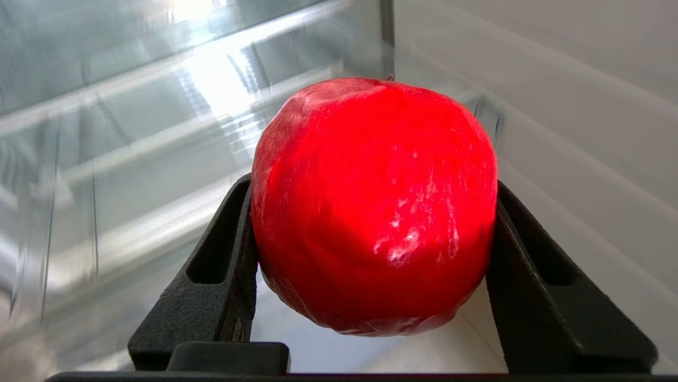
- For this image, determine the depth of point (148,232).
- Point (148,232) appears at a camera distance of 472 mm.
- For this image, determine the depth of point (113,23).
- Point (113,23) appears at a camera distance of 341 mm.
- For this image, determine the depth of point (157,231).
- Point (157,231) appears at a camera distance of 477 mm.
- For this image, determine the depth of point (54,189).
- Point (54,189) appears at a camera distance of 425 mm.
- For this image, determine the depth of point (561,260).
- Point (561,260) appears at a camera distance of 81 mm.
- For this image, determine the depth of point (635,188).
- Point (635,188) appears at a camera distance of 199 mm.
